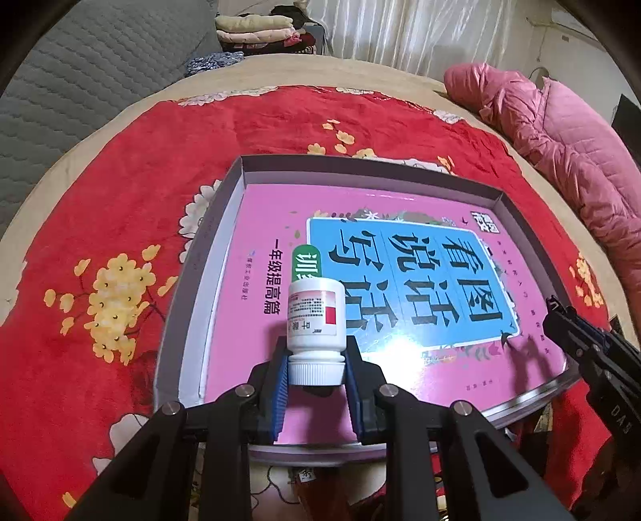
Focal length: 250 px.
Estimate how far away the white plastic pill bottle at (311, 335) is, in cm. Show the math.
Real span ≈ 2.5 cm
Opposite edges: (287, 335), (346, 335)
Apparent span = 346 − 287 = 59 px
Depth = focal length × real span ÷ apparent span = 250 × 2.5 ÷ 59 = 10.6 cm
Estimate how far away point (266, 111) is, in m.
0.312
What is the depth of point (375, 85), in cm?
58.0
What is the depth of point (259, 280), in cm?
15.8
